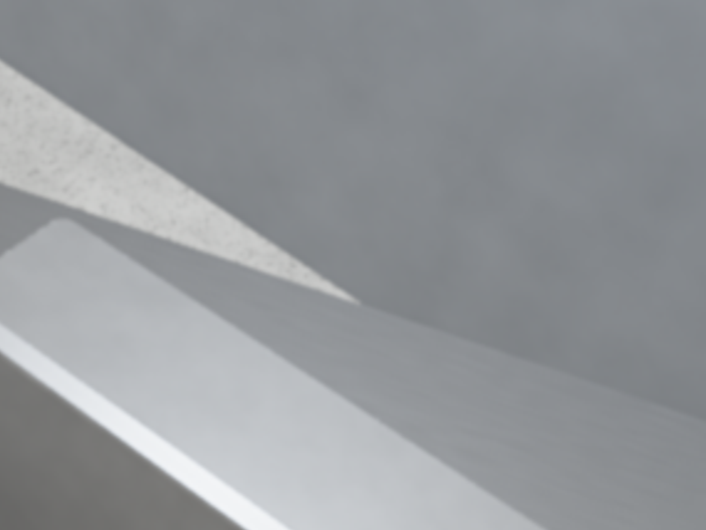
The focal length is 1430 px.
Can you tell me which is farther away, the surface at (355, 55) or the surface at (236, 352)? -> the surface at (355, 55)
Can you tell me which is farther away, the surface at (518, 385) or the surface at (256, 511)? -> the surface at (518, 385)
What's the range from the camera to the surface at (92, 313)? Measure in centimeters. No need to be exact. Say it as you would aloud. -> sixty-three centimetres
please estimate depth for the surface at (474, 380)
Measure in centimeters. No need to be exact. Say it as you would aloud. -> sixty-eight centimetres
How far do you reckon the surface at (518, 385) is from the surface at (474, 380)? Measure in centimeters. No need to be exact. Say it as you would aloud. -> two centimetres
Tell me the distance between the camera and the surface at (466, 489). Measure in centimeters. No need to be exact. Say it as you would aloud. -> sixty-one centimetres
